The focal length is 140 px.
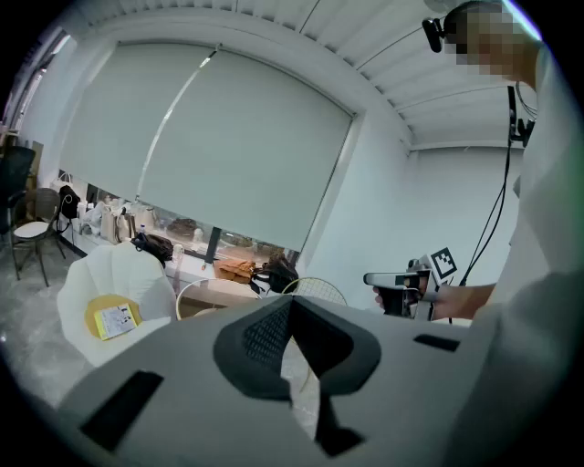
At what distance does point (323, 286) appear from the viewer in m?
1.237

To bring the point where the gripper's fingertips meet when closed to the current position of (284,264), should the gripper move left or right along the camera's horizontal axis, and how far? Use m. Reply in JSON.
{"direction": "left", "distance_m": 0.069}

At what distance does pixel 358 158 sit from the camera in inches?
49.34

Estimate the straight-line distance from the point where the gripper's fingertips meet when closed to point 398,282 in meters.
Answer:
0.223

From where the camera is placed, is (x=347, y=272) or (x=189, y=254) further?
(x=347, y=272)

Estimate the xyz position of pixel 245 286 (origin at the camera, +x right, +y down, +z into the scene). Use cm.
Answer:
(-36.5, 47.1, 105.0)

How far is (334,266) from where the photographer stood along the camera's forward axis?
139.2 cm

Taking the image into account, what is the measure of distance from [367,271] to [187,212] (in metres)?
2.043

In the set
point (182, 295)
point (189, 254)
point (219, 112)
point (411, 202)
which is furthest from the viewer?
point (411, 202)

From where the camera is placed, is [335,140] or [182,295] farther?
[335,140]

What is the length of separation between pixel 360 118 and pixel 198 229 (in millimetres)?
2329

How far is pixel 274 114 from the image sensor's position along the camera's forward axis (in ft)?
3.536

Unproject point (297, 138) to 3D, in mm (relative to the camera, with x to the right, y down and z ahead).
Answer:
(71, -888, 1204)

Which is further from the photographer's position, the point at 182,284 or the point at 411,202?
the point at 411,202

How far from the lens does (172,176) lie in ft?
3.052

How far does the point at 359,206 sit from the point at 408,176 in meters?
1.047

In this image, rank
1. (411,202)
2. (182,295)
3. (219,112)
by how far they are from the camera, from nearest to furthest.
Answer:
(182,295) < (219,112) < (411,202)

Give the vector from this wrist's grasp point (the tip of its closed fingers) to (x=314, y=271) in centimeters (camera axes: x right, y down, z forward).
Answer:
(22.9, 36.8, 122.6)

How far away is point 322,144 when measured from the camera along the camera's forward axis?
4.256 ft

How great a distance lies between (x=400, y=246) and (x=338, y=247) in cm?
88.9

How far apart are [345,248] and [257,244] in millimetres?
976

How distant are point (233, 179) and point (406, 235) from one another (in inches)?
80.27

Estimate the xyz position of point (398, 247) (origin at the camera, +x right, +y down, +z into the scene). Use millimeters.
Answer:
(1362, 234, 1484)

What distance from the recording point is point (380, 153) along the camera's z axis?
1.337 m

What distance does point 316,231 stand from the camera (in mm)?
1390

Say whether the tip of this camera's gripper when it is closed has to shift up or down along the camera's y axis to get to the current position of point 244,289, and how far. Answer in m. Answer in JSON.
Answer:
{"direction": "down", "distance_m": 0.440}

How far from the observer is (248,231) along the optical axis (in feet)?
4.128
